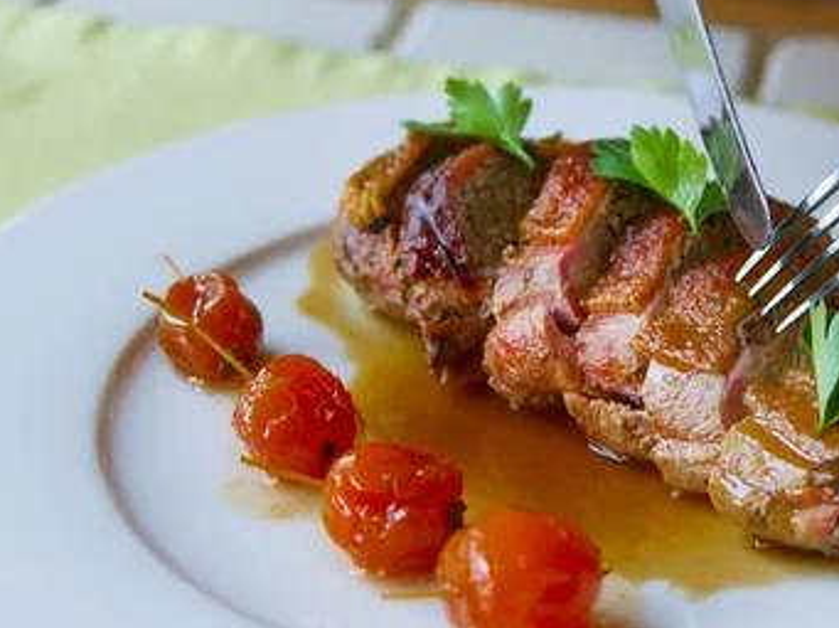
(1) Measure the knife blade at <680, 11> to the caramelized meat crust at <640, 341>, straight line.
(A) 8.3cm (B) 4.3cm
Solution: A
(2) From this vantage point, how far off is the green herb garnish at <483, 116>?
(A) 32.6cm (B) 55.9cm (C) 95.8cm (D) 164.2cm
Solution: B
(3) What is the direct line distance between the green herb garnish at <483, 116> and the roasted cherry tomato at <520, 592>?
(A) 14.5cm (B) 29.7cm
Solution: A
